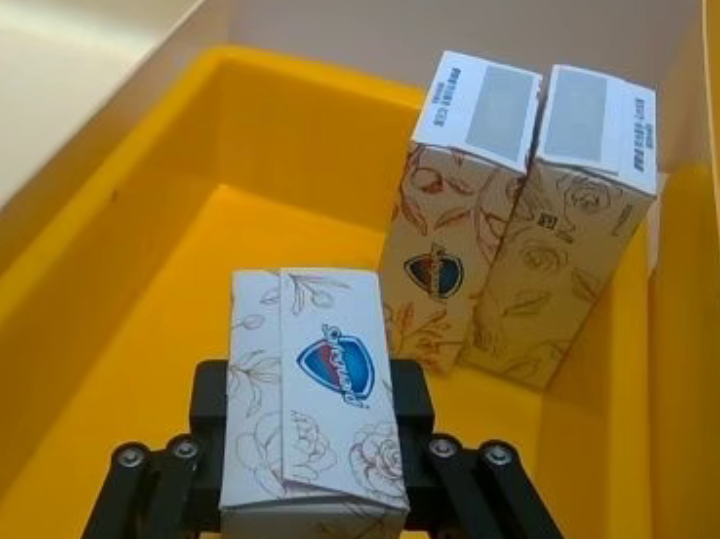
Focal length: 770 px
| the blue logo at (334,362) width (real) (mm) | 15 |
| the carton at (469,147) / the blue logo at (334,362) distance (mm) | 98 |
| the carton at (469,147) compared to the blue logo at (334,362), nearer | blue logo |
